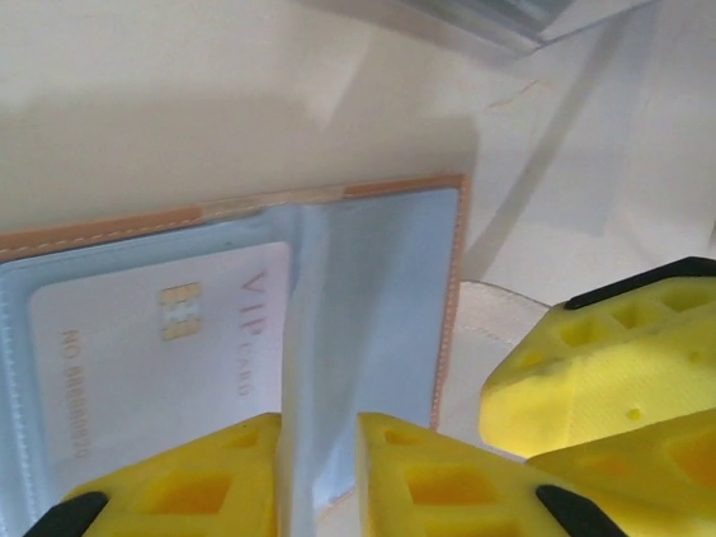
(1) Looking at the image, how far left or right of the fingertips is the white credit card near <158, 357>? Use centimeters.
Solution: My estimate is 3.3 cm to the left.
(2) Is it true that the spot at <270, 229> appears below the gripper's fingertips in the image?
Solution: No.
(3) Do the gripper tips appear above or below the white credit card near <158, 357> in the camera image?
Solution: The gripper tips appear below the white credit card near <158, 357> in the camera image.
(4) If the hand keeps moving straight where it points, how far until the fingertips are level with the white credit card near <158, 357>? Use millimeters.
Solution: 11 mm forward.
